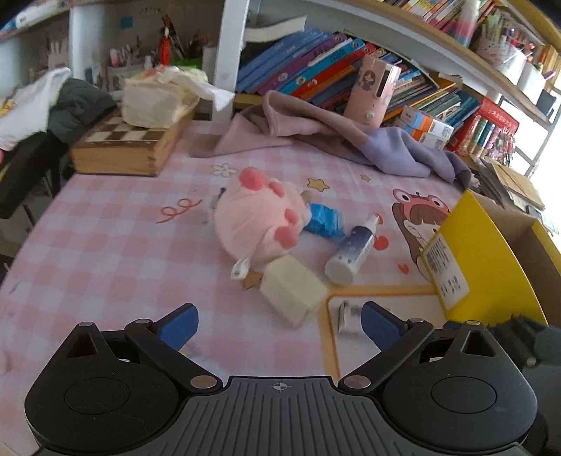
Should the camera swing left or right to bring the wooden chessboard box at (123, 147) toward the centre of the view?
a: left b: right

a

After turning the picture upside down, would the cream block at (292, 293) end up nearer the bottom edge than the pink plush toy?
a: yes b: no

b

